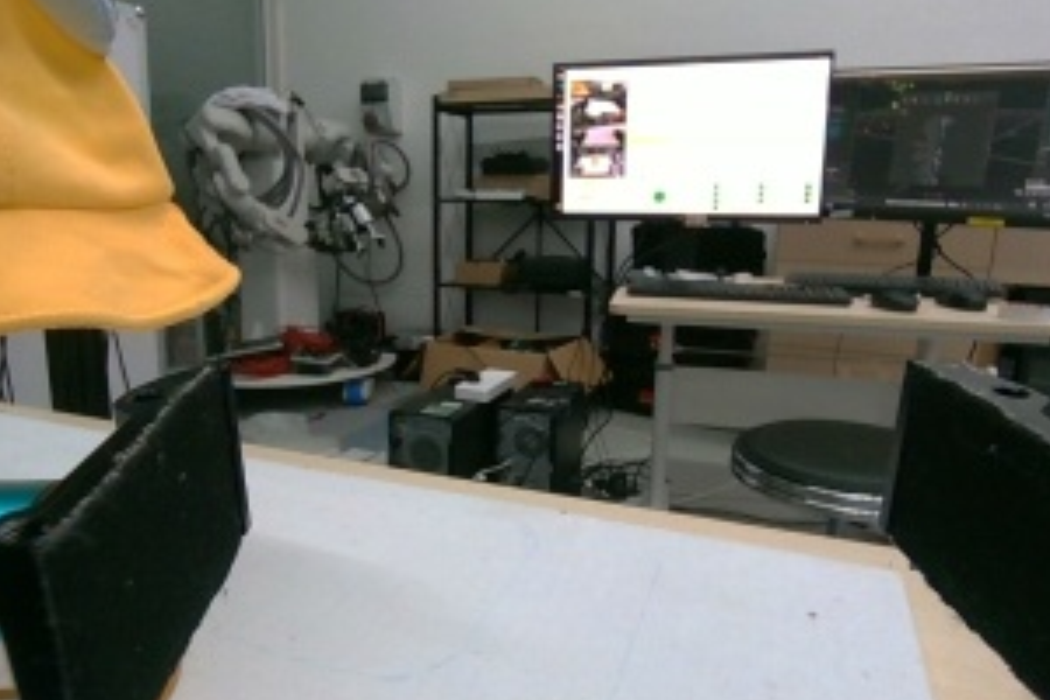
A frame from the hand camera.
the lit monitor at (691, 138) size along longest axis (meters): 0.6
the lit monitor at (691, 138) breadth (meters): 0.3
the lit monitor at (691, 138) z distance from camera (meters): 1.7
